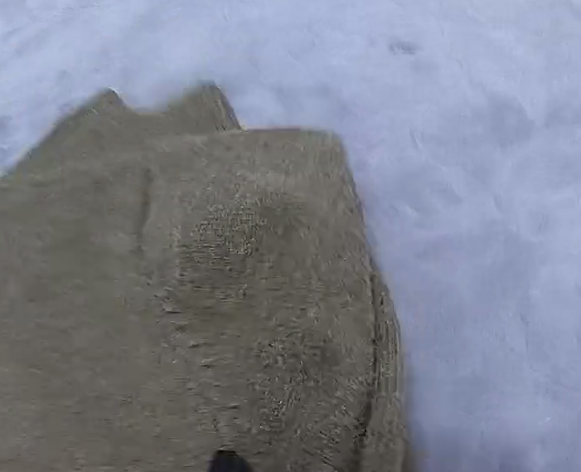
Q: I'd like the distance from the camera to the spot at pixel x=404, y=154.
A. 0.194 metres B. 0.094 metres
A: A
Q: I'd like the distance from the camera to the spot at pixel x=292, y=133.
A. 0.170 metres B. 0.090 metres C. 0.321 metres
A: A
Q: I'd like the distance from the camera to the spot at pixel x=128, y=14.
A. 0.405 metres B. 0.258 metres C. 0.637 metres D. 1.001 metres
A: B
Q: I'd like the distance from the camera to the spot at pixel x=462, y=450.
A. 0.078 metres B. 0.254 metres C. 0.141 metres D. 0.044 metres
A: C
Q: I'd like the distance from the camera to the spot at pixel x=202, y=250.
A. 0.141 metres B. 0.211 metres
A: A
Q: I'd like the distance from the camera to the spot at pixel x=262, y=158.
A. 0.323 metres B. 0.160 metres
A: B
